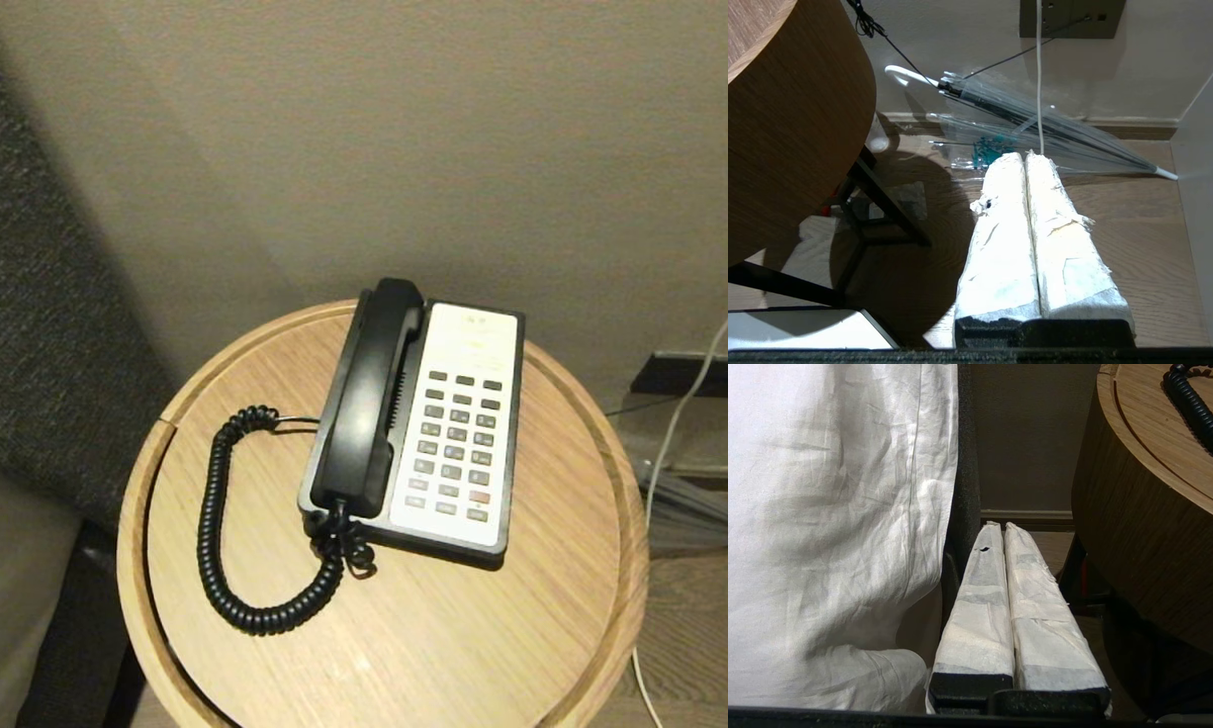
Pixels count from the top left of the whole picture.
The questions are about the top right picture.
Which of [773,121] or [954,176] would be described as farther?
[954,176]

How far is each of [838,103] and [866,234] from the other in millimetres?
522

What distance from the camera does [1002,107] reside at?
0.701 meters

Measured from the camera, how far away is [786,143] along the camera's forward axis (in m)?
0.287

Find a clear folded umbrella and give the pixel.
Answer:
(1034,122)

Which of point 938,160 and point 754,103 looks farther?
point 938,160

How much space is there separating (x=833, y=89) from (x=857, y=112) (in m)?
0.046

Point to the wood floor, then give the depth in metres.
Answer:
(1135, 237), 0.732 metres

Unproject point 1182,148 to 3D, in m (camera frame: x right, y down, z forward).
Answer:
(0.515, -0.082, 0.752)

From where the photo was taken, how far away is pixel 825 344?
46.7cm

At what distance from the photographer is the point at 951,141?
786 millimetres

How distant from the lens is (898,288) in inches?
29.85

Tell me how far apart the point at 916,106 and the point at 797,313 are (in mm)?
539

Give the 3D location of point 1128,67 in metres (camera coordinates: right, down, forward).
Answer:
(0.326, -0.235, 0.645)

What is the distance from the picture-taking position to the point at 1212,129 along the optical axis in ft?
2.042

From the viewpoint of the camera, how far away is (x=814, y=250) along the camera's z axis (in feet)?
2.688

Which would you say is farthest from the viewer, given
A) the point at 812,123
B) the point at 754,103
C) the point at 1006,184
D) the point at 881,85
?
the point at 881,85

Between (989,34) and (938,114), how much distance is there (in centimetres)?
28.1

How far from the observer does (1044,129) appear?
2.318 ft
